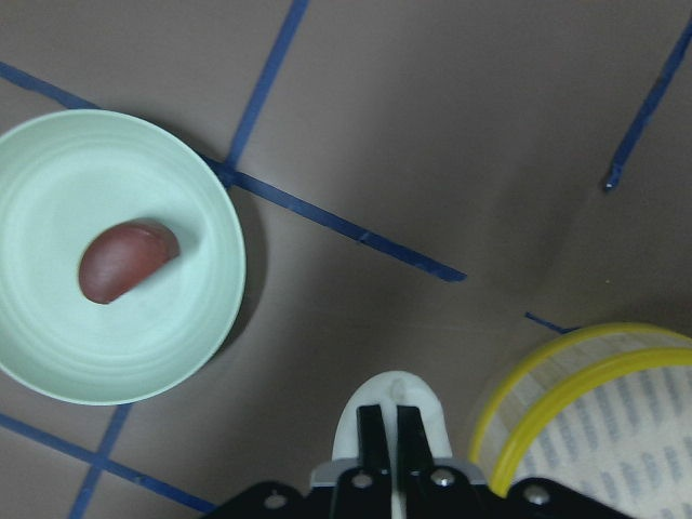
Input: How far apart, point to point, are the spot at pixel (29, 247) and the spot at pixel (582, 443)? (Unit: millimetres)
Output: 391 millimetres.
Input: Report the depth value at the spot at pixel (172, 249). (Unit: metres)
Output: 0.34 metres.
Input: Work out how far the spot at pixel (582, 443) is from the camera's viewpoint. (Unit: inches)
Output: 12 inches.
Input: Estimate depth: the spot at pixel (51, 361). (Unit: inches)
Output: 14 inches.
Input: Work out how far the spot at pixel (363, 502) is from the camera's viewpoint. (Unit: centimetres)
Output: 11 centimetres.
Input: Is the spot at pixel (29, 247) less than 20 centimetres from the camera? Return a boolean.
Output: False
